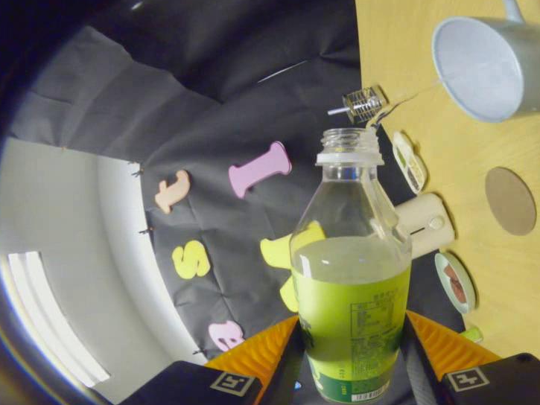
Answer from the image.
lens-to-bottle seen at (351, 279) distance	0.084 m.
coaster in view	Yes.
